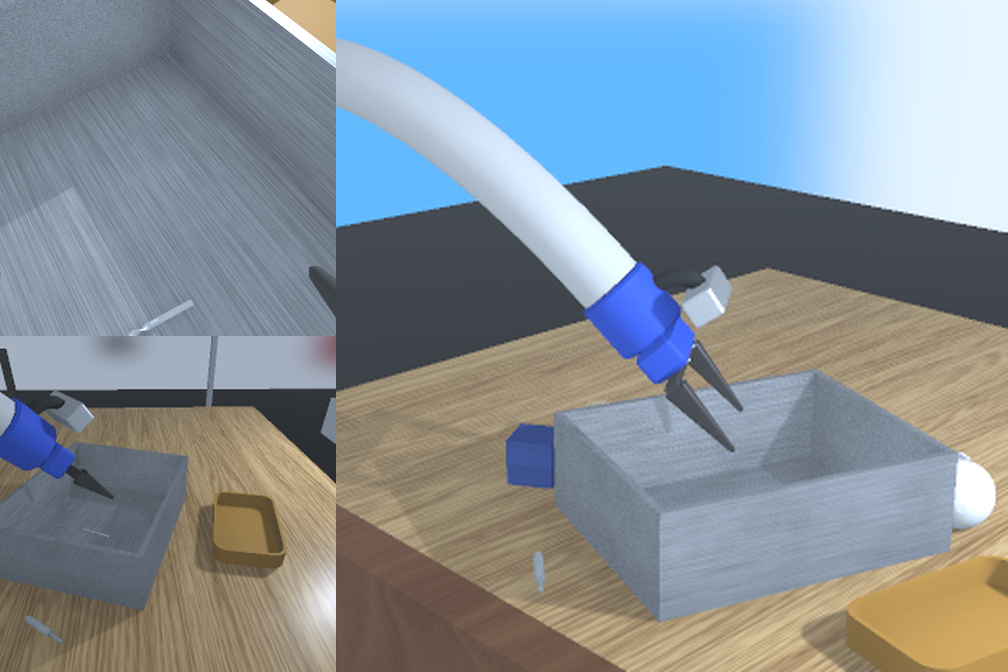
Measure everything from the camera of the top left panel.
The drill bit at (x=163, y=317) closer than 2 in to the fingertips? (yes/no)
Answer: no
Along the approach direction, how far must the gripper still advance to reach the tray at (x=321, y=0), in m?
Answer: about 0.211 m
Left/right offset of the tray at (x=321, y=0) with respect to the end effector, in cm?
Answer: right: 13.7 cm
